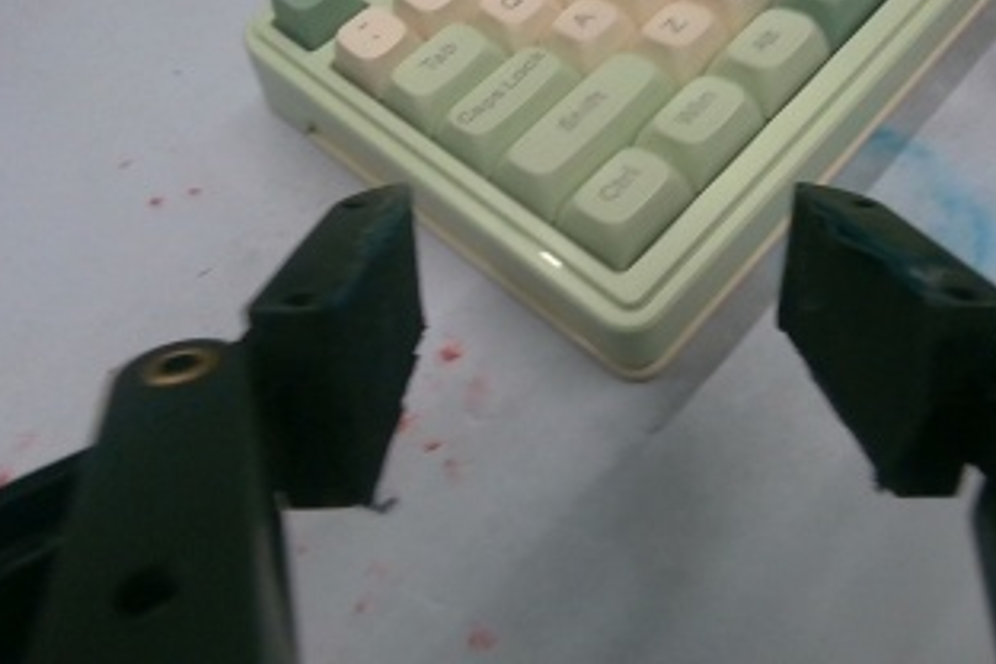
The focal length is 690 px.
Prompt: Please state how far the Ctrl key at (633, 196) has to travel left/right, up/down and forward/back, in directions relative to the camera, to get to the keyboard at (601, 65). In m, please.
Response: Left by 0.005 m / up by 0.031 m / forward by 0.019 m.

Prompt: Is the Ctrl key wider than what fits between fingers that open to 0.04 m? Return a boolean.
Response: False

